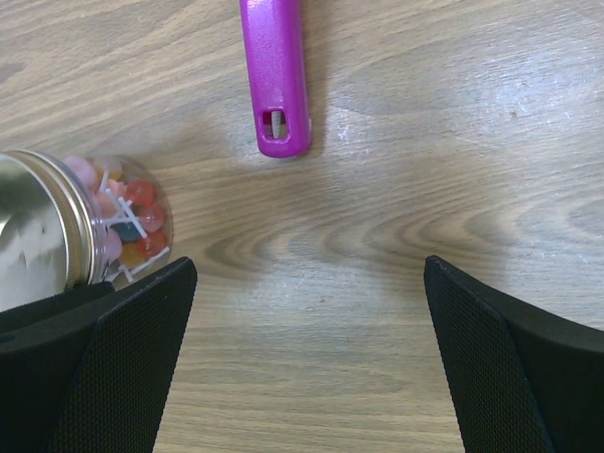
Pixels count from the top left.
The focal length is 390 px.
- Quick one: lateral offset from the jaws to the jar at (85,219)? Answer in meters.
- left 0.097 meters
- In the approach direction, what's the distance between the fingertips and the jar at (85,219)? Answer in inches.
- 1.1 inches
